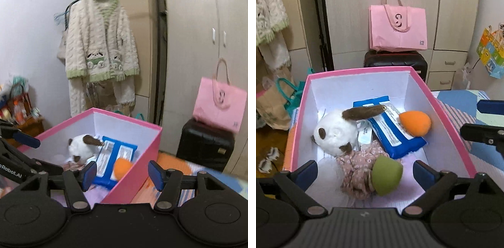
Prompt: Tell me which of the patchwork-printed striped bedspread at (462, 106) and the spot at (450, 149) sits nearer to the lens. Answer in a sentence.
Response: The spot at (450, 149) is in front.

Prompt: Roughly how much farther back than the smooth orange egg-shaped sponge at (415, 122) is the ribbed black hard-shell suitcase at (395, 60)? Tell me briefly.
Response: 23.5 in more distance.

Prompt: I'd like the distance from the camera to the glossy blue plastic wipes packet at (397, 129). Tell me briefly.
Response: Looks like 10.8 in.

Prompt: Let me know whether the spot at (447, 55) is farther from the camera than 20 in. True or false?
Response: True

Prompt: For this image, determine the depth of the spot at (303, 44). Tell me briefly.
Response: Roughly 36.9 in from the viewpoint.

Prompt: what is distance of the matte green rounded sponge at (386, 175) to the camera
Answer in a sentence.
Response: I'd say 8.0 in.

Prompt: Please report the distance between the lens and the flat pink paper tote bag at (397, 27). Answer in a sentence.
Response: I'd estimate 31.0 in.

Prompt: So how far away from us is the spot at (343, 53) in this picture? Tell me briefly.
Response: Estimated at 37.5 in.

